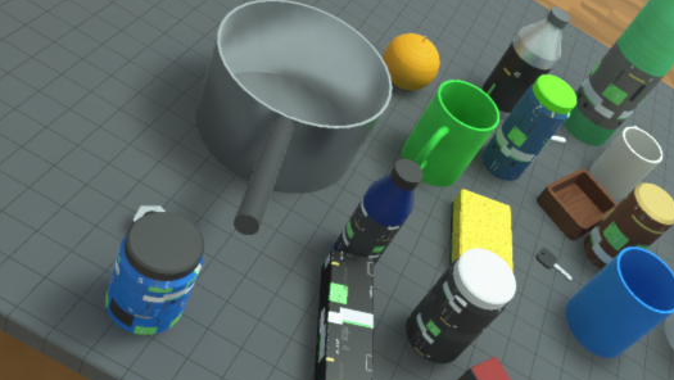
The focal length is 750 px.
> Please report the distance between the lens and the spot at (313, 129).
~77.9 centimetres
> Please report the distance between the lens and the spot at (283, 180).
~84.3 centimetres
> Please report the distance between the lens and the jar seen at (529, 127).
~93.6 centimetres
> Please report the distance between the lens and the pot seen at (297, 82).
~98.0 centimetres
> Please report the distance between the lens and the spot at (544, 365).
~83.3 centimetres
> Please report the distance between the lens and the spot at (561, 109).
~90.8 centimetres
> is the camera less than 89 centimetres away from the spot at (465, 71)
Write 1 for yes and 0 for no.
0
